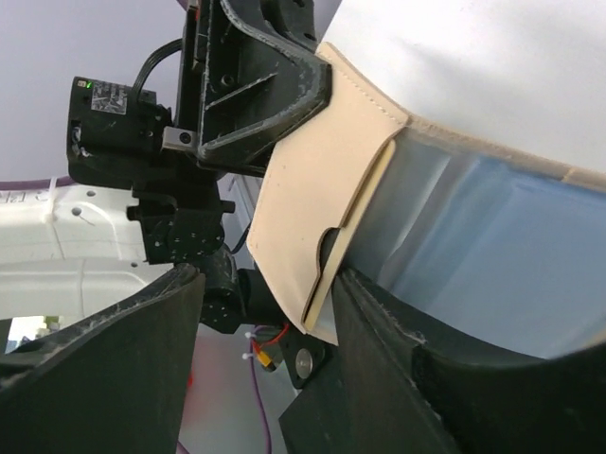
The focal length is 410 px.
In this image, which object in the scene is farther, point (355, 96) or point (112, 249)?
point (112, 249)

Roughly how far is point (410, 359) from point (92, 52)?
1.899ft

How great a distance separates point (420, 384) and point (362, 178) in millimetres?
65

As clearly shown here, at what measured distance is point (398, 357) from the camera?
0.244 feet

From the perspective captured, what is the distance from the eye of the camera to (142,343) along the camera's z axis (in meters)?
0.080

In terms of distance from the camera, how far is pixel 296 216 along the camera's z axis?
144 millimetres

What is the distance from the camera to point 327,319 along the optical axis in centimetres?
14.0

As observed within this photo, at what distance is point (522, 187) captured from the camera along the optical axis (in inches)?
4.29

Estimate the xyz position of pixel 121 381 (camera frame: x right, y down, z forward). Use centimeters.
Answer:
(-3.1, 2.7, 6.8)

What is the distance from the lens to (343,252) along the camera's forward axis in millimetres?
126

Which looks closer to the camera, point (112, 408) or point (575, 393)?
point (575, 393)

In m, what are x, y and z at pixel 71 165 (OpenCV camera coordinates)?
(-0.146, -0.039, 0.246)

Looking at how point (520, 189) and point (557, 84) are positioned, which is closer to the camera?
point (520, 189)

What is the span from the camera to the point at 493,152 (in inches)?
4.20

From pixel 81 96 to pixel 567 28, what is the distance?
0.295 m

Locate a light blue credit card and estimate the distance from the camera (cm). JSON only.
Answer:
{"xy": [519, 254], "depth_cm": 11.9}

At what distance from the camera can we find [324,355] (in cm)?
39.8

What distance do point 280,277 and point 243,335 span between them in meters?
0.422
